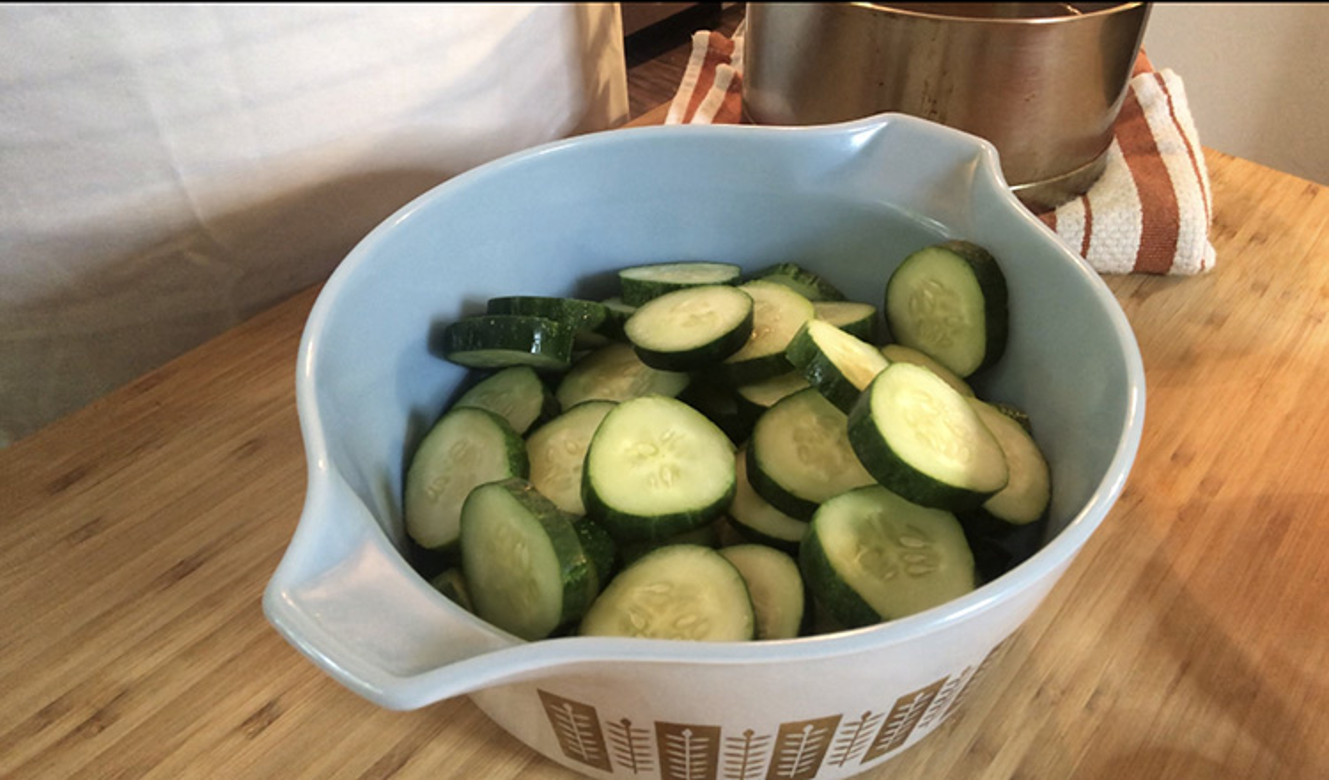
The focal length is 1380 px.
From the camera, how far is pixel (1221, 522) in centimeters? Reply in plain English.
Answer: The depth is 47 centimeters.
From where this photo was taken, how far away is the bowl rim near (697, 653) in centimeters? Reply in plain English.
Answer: Depth: 31 centimeters.
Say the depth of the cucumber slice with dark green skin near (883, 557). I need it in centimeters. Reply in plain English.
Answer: Its depth is about 39 centimeters.
